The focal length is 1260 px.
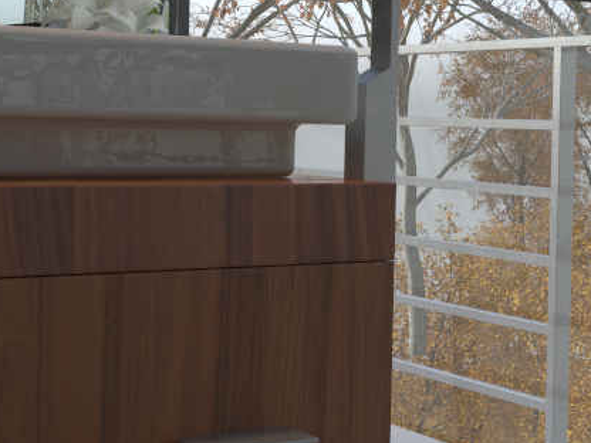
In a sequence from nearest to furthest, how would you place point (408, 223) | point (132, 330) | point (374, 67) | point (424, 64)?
point (132, 330) → point (374, 67) → point (424, 64) → point (408, 223)

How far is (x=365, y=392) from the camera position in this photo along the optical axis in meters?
1.37

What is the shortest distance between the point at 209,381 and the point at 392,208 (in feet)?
0.92

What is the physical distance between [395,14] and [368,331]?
0.44 m

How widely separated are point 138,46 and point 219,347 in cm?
31

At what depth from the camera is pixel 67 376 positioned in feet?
3.81

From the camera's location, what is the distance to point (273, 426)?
130 cm

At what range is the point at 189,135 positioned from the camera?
1.34 metres

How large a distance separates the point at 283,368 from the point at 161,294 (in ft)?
0.55

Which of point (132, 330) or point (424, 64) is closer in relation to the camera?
point (132, 330)

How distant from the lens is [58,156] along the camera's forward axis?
1255mm

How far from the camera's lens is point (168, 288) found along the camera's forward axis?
4.00ft

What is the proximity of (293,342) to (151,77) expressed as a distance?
307 millimetres

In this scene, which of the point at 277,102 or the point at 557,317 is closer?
the point at 277,102

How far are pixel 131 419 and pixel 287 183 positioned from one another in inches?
11.1

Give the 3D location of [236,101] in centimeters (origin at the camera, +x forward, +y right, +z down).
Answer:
(132, -6, -13)

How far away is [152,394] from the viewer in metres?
1.22

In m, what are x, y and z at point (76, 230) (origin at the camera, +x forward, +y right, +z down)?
(1.15, -0.20, 0.01)

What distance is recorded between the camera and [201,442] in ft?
4.03

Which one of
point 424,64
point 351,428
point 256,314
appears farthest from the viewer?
point 424,64

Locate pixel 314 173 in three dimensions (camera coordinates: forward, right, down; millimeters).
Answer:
(7517, 110, -283)

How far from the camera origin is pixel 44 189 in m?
1.13

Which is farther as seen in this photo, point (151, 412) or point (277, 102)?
point (277, 102)
